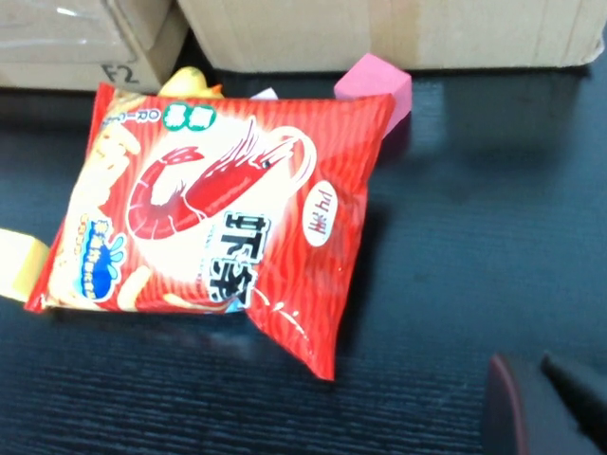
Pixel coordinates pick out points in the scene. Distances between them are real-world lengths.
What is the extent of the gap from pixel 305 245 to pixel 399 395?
10.0 centimetres

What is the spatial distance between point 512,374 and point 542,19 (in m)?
0.327

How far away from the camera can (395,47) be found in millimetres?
403

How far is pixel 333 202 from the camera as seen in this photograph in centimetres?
30.8

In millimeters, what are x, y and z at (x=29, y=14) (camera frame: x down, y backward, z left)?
(-149, -383, 180)

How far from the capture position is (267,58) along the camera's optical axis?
0.430 meters

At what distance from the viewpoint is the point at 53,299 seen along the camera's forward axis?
1.163ft

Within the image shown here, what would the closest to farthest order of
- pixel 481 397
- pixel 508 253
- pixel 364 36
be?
pixel 481 397 → pixel 508 253 → pixel 364 36

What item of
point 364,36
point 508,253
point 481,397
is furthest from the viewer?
point 364,36

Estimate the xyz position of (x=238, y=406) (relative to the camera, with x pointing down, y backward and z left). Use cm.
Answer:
(9.5, -33.1, 3.6)

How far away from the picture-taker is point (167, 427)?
33.3 centimetres

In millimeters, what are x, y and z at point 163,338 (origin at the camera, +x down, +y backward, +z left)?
(62, -359, 86)

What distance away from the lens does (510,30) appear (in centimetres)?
37.6

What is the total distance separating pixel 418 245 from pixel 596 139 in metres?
0.133

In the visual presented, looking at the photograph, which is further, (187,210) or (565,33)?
(565,33)

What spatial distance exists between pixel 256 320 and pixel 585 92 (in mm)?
269

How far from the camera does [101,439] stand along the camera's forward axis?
1.105 feet

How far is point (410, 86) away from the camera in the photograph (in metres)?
0.383

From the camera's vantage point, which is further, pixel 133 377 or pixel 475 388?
pixel 133 377

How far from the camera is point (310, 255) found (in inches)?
11.75

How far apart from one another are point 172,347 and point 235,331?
4.1 centimetres

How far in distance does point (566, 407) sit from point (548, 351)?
0.785 feet

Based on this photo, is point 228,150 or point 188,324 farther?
point 188,324
